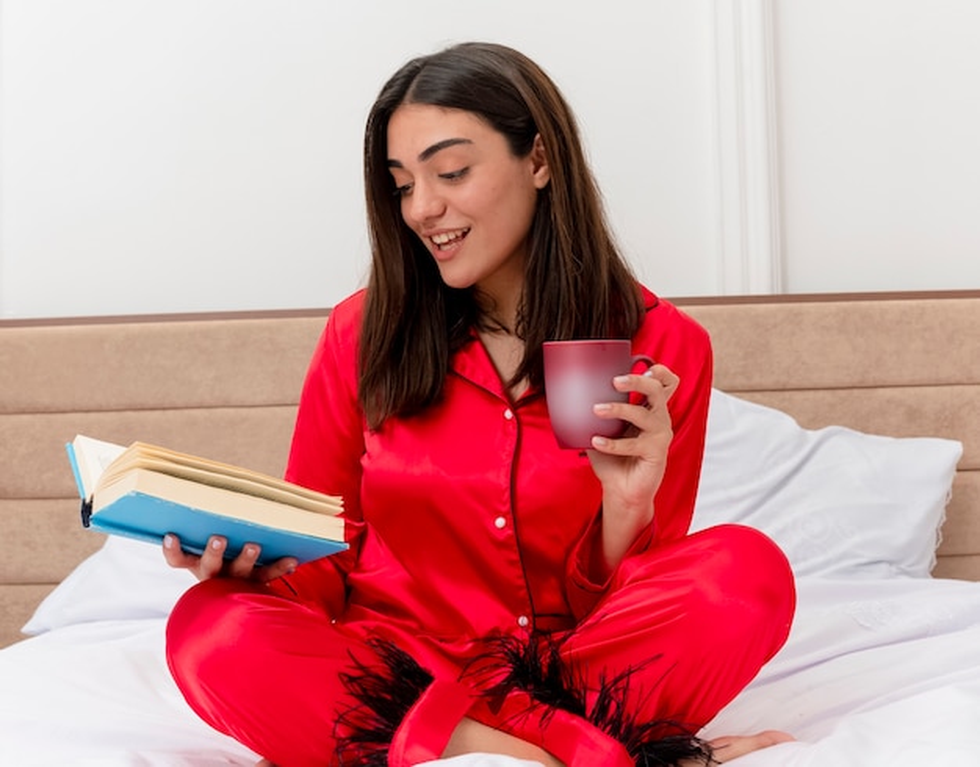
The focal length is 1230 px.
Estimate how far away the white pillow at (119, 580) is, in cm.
215.6
